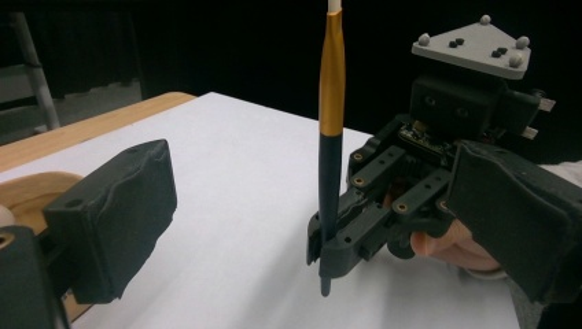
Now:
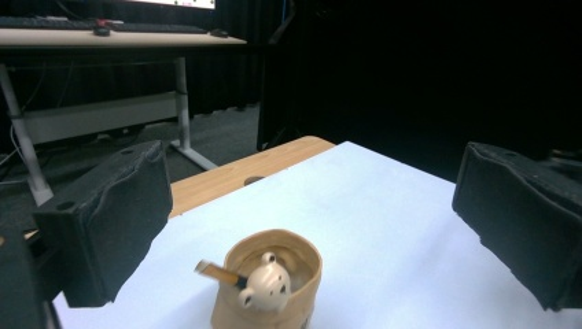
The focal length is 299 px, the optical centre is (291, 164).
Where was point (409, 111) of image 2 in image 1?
[288, 62]
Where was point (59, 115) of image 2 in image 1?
out of view
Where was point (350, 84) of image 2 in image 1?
[229, 39]
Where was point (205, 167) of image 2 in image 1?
hidden
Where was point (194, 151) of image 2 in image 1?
hidden
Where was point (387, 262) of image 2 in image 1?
[230, 199]
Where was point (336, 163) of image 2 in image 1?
[194, 114]
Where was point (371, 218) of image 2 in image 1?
[221, 161]
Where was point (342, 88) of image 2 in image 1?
[221, 45]
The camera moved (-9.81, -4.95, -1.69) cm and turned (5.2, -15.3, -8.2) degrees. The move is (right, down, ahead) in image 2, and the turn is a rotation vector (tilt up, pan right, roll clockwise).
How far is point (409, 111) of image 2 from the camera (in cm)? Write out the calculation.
Match in image 1: (288, 62)
Lens distortion: small
Corrected for the turn = (288, 62) rotated by (-5.2, 15.3, 8.2) degrees = (381, 95)
Disparity in x = 381 − 409 = -28 px
Pixels from centre = 381 − 291 = 90 px
Depth = (focal length × move right − pixels from centre × move ahead) / disparity = (299 × (-9.81) − 90 × (-1.69)) / (-28) = (-2933.19 − (-152.1)) / (-28) = -2781.09 / (-28) = 99.3 cm
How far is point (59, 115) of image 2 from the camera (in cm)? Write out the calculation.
Match in image 1: out of view, so can't triangulate
Depth ≈ 136.3 cm
